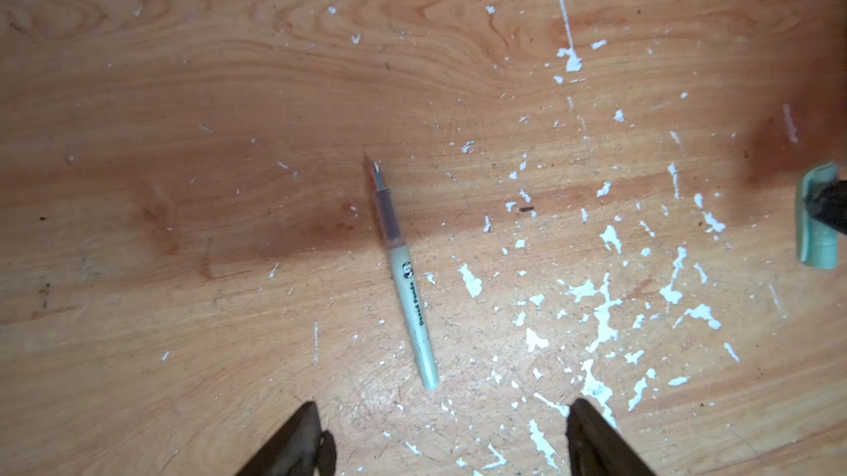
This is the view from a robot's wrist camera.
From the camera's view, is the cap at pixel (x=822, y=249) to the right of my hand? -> Yes.
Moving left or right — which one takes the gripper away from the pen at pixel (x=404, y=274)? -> right
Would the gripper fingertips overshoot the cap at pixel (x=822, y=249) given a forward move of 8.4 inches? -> Yes.
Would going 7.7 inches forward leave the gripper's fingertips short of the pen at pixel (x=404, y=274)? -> No.
